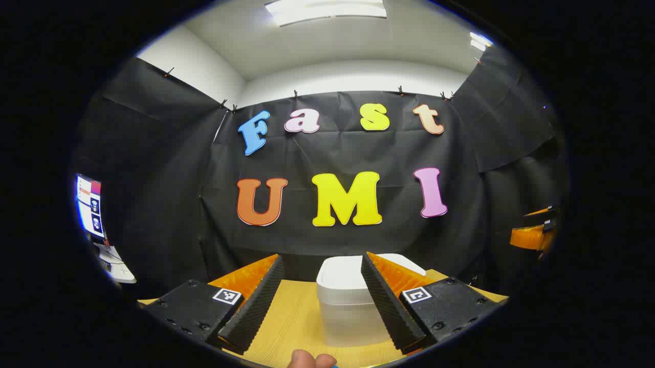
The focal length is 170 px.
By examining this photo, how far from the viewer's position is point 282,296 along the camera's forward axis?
49.2 centimetres

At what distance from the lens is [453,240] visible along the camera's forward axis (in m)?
0.633

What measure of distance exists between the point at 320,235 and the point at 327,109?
0.832 meters

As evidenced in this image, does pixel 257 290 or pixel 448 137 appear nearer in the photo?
pixel 257 290

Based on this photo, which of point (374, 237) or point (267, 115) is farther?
point (267, 115)

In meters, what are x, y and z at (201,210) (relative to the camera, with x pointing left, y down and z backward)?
(0.700, 0.155, -0.721)

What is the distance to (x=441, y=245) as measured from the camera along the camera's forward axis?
65.1 centimetres

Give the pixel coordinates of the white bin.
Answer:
[348,301]

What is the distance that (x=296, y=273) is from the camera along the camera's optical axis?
2.210 feet

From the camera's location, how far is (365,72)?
1.147 meters

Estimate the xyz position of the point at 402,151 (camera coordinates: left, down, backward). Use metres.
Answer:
(-0.408, -0.215, -0.785)

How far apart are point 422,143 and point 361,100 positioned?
48.6cm

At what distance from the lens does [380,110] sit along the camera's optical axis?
33.94 inches

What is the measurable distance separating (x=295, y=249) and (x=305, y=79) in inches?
61.31

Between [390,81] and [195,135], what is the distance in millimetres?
1543

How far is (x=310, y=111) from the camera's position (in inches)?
36.25

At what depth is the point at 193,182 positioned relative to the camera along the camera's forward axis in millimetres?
697
